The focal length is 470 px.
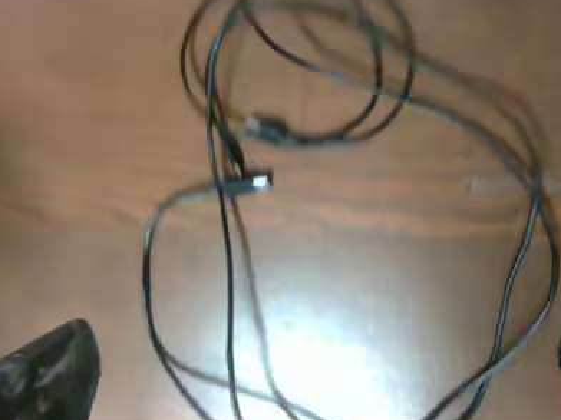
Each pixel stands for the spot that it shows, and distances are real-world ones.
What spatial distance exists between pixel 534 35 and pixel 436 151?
0.12 m

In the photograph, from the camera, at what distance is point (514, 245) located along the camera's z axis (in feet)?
1.17

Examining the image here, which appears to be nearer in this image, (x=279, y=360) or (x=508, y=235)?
(x=508, y=235)

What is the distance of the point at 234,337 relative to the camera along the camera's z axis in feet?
1.38

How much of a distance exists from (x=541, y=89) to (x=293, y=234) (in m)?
0.23

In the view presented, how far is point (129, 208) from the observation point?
0.44 m

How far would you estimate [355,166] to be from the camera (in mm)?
386

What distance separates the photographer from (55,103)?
1.504ft

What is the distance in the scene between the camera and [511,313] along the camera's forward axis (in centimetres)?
35.8

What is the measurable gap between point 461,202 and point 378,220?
0.07 m

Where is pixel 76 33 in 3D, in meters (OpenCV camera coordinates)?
(-0.192, -0.168, 0.449)

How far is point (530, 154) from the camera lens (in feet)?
1.14

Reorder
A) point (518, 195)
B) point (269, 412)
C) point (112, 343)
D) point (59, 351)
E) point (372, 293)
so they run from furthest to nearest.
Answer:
point (112, 343)
point (269, 412)
point (372, 293)
point (518, 195)
point (59, 351)

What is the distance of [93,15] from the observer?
44.4cm

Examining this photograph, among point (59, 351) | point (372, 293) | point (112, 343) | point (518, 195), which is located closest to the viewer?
point (59, 351)

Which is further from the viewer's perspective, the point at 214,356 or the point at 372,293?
the point at 214,356

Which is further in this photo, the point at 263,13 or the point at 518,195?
the point at 263,13

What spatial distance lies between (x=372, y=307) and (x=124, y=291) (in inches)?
9.03

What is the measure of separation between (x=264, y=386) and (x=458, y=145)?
0.866ft

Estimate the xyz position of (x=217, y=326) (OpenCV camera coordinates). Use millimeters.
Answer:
(-55, 103, 425)

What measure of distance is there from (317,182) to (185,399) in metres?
0.23

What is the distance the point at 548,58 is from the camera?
13.45 inches

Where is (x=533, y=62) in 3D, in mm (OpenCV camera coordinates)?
(198, -116, 345)
